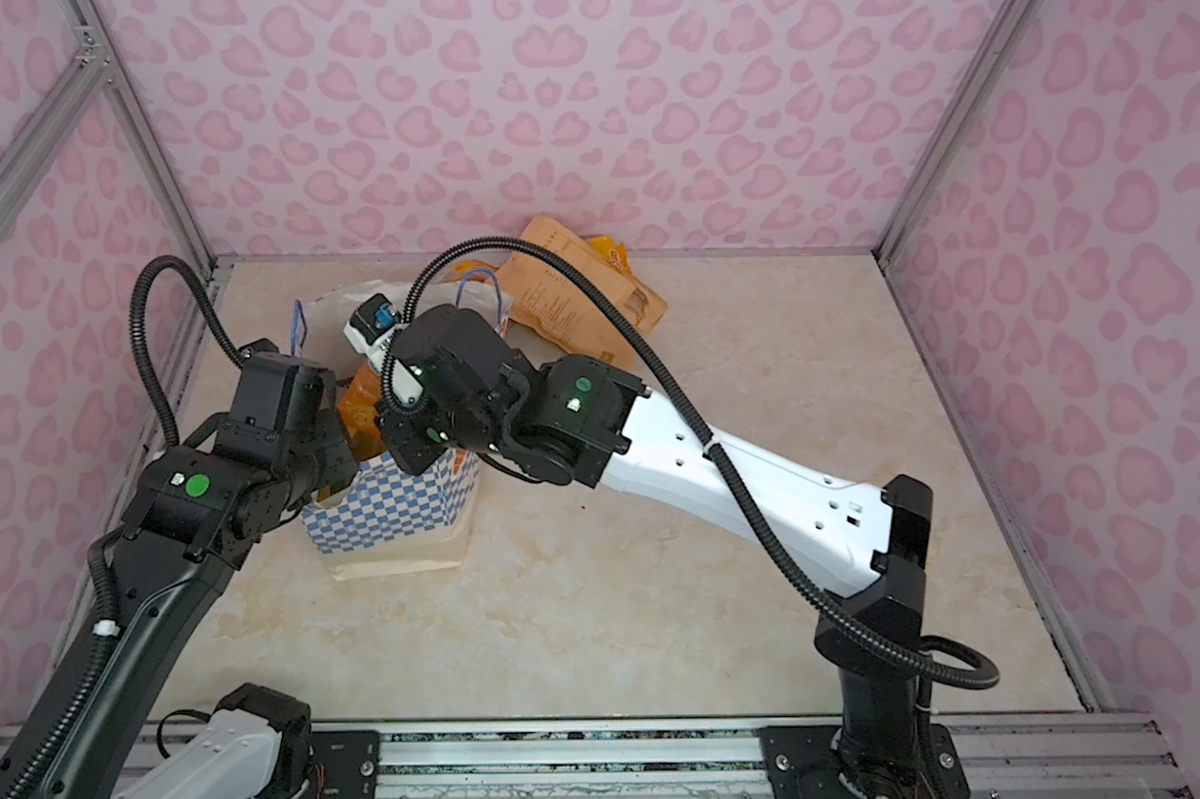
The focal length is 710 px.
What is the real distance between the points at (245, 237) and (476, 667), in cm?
79.8
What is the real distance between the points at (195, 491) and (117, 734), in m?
0.14
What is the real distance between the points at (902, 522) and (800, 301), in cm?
78.0
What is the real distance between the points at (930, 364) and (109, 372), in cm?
123.5
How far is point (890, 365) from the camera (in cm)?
109.1
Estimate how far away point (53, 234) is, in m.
0.89
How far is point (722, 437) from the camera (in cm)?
48.1
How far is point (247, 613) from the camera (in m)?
0.85
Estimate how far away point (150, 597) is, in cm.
43.4
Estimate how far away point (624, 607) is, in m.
0.86
